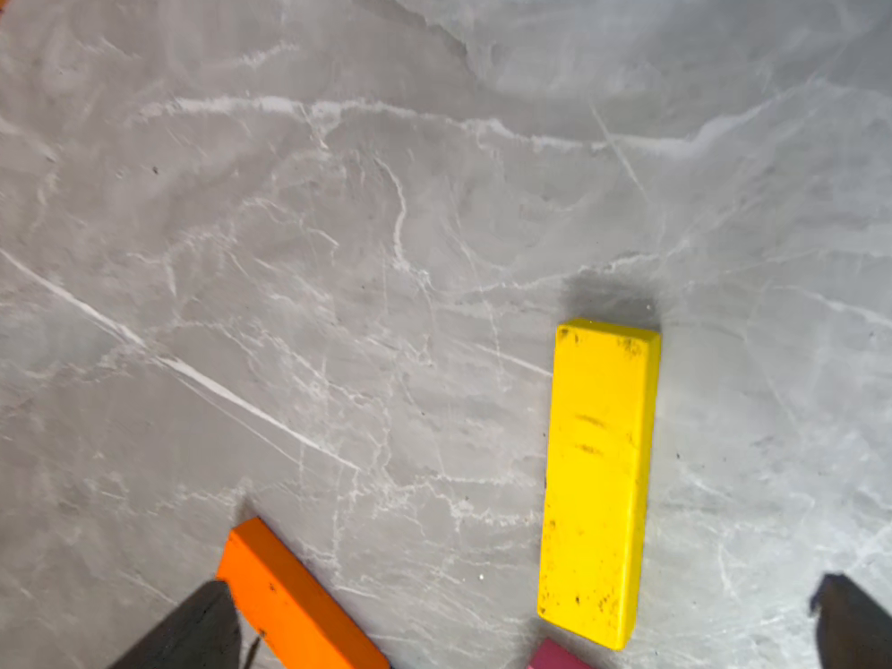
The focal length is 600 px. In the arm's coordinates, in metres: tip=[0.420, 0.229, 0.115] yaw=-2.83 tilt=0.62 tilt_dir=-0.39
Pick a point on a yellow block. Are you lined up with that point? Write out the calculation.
Yellow block: pixel (603, 359)
Spot straight below the gripper: (691, 425)
Offset right in the image ≈ -0.022 m
Offset up in the image ≈ 0.019 m
Image right, in the arm's axes = (cos(yaw), sin(yaw)) = (cos(-2.83), sin(-2.83)) = (-0.952, -0.307)
Image up, in the arm's axes = (-sin(yaw), cos(yaw)) = (0.307, -0.952)
Move = offset right · image right + offset up · image up = -0.022 · (-0.952, -0.307) + 0.019 · (0.307, -0.952) = (0.027, -0.011) m
Target = tip + move = (0.420, 0.229) + (0.027, -0.011) = (0.447, 0.218) m
Length of the move = √(0.027² + (-0.011)²) = 0.029 m
Lined up (within 0.02 m)? 0.029 ≥ 0.02, so no
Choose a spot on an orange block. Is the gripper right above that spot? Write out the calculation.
Orange block: pixel (287, 605)
Spot straight below the gripper: (691, 425)
Offset right in the image ≈ -0.160 m
Offset up in the image ≈ -0.092 m
Image right, in the arm's axes = (cos(yaw), sin(yaw)) = (cos(-2.83), sin(-2.83)) = (-0.952, -0.307)
Image up, in the arm's axes = (-sin(yaw), cos(yaw)) = (0.307, -0.952)
Move = offset right · image right + offset up · image up = -0.160 · (-0.952, -0.307) + (-0.092) · (0.307, -0.952) = (0.124, 0.137) m
Target = tip + move = (0.420, 0.229) + (0.124, 0.137) = (0.544, 0.366) m
Length of the move = √(0.124² + 0.137²) = 0.185 m
Lined up (within 0.02 m)? 0.185 ≥ 0.02, so no
